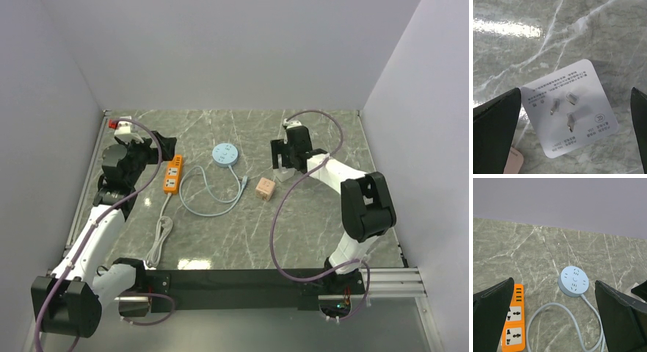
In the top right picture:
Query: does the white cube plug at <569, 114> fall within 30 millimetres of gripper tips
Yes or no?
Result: Yes
